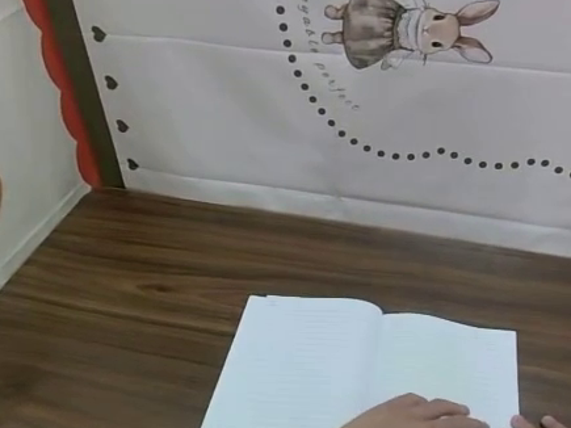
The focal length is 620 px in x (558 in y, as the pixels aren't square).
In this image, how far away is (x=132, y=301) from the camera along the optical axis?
2.281 feet

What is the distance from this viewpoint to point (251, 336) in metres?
0.635

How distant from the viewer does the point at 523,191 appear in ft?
2.294

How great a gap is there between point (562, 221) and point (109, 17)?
565mm

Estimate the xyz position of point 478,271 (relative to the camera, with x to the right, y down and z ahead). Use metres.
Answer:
(0.223, 0.074, 0.697)

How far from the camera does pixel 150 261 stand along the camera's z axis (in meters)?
0.742

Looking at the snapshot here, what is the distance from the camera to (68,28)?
0.710 m

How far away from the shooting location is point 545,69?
0.614 m

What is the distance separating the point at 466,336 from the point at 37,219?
517 millimetres

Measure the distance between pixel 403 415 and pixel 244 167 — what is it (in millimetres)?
416

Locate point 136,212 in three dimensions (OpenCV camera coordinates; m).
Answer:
(-0.190, -0.002, 0.822)

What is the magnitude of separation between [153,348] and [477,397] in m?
0.327

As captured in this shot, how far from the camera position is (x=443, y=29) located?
616mm

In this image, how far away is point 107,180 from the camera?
2.792ft

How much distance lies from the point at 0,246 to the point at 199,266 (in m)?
0.215

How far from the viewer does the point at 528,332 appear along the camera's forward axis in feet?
2.041

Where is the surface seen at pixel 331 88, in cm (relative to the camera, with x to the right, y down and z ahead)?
(5.1, -15.2, 68.2)
